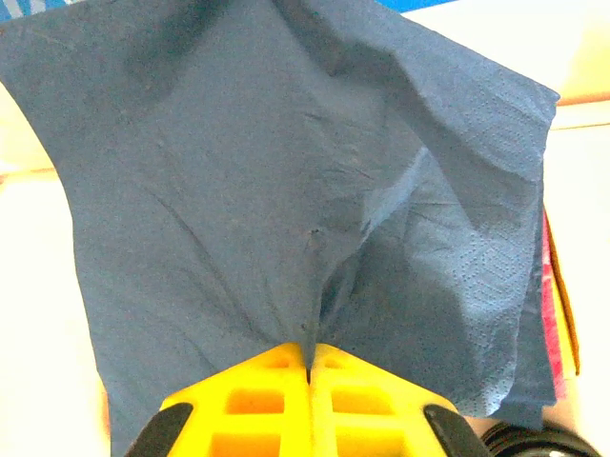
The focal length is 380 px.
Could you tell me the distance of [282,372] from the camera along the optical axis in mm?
75

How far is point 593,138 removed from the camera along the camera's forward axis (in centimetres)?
31.3

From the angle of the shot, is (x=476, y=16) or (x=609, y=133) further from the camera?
(x=609, y=133)

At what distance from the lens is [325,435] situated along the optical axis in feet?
0.183

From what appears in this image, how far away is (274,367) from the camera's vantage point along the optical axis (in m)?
0.079

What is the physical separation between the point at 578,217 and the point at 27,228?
732 millimetres

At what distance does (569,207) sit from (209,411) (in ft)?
1.120

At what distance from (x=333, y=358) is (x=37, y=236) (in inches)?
25.75

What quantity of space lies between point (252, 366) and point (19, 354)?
62.0 centimetres

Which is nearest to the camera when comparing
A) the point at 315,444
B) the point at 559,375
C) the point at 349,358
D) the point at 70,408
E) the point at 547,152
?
the point at 315,444

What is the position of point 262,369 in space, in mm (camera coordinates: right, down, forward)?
(-8, 29, 76)

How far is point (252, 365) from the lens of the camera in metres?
0.078

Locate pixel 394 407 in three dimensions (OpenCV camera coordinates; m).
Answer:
(0.016, 0.031, 0.065)

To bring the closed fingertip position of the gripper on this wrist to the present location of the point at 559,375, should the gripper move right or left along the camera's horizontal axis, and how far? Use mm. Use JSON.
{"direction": "right", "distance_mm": 159}

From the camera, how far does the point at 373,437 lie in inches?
2.32

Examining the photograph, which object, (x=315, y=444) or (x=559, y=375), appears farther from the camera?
(x=559, y=375)

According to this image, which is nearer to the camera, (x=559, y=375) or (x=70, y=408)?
(x=559, y=375)

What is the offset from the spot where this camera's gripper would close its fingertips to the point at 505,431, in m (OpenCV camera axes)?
(0.131, 0.100, 0.149)

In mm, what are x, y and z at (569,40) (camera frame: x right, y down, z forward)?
(194, -137, 270)

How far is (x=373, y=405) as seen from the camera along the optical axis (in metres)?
0.072

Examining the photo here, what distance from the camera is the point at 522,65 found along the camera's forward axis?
0.979 ft

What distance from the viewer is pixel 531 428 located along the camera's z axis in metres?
0.233

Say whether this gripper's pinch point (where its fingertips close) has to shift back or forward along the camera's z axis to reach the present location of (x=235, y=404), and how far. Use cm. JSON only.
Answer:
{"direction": "back", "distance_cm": 2.3}

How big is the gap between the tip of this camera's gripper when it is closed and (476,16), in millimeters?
271

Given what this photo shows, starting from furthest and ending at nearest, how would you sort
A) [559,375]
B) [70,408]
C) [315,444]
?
[70,408], [559,375], [315,444]

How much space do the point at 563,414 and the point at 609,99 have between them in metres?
0.267
